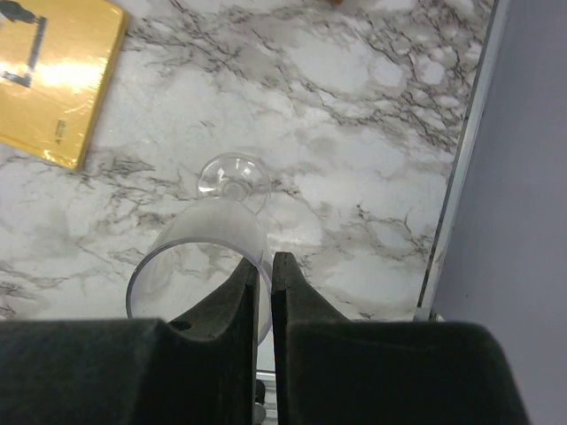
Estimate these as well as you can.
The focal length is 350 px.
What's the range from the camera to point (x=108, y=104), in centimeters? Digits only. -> 32.1
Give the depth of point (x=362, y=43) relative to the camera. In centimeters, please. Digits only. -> 32.3
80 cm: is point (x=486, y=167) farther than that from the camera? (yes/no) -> no
